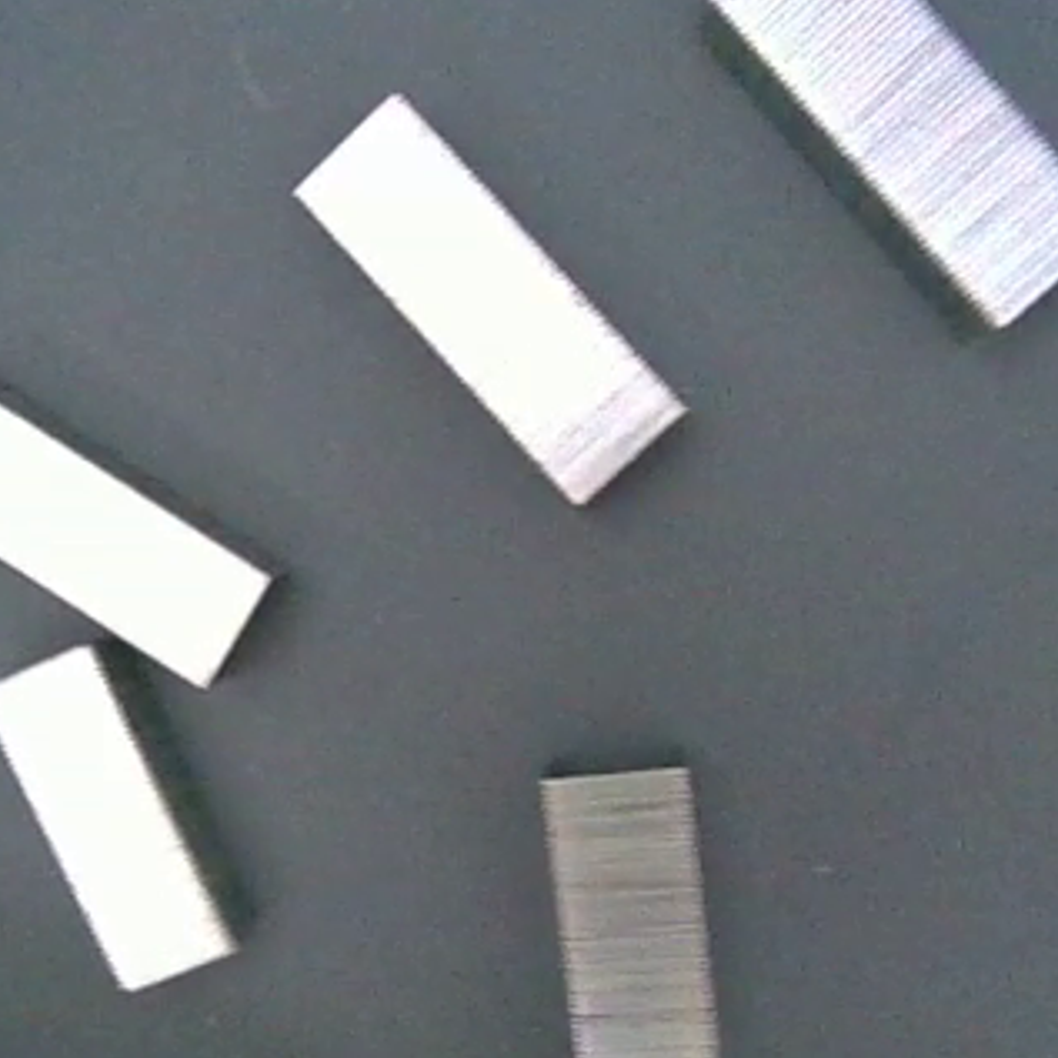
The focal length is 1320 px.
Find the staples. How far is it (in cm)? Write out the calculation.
Pixel: (492, 298)
Endpoints: (343, 141), (633, 460)
Size in the image = sqrt((633 - 343)^2 + (460 - 141)^2) = 431 px
Physical size: about 3.6 cm
Depth = focal length * physical size / size in the image = 1320 * 3.6 / 431 = 11.0 cm
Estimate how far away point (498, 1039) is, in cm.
12.8
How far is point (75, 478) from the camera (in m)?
0.116
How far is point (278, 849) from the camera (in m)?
0.127
